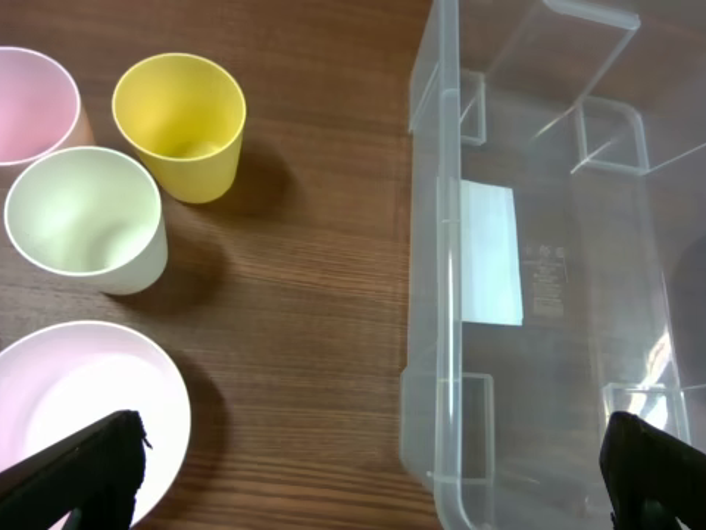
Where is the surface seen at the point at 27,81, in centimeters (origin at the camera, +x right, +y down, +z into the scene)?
(-20.0, -11.3, 30.1)

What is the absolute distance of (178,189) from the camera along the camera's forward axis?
1.084 feet

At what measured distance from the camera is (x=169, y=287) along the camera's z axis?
1.114ft

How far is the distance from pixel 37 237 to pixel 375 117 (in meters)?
0.267

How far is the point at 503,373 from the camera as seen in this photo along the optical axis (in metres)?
0.361

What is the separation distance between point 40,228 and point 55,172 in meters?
0.034

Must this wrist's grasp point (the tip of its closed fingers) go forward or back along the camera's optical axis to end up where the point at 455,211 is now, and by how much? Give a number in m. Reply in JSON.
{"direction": "forward", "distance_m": 0.159}

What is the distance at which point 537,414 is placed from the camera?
355mm

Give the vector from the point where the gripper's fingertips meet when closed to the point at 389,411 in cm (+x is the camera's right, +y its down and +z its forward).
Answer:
(2.2, 7.0, 24.3)

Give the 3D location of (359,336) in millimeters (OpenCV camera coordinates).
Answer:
(5, 52, 352)

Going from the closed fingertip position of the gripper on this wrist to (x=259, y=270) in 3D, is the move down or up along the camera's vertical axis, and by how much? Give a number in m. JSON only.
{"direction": "up", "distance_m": 0.030}

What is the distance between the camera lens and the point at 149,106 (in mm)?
322

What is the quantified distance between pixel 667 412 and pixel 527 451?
0.131m

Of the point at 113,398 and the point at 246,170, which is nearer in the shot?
the point at 113,398

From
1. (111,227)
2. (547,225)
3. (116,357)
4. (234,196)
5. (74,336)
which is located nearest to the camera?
(74,336)

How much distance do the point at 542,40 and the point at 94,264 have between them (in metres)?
0.368

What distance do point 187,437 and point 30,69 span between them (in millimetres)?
239

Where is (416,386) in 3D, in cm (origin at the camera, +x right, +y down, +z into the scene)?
(4.3, 8.2, 32.1)

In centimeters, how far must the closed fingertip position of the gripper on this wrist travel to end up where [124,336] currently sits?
23.7

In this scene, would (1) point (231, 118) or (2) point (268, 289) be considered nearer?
(1) point (231, 118)

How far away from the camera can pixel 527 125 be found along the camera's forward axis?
43.9cm

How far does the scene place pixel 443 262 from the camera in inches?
9.68

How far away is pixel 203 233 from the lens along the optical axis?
1.168 ft

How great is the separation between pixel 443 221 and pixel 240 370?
0.175 meters

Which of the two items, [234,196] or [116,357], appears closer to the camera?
[116,357]

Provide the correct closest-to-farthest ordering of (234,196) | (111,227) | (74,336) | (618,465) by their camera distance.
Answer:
(618,465)
(74,336)
(111,227)
(234,196)

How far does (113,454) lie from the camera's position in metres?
0.087
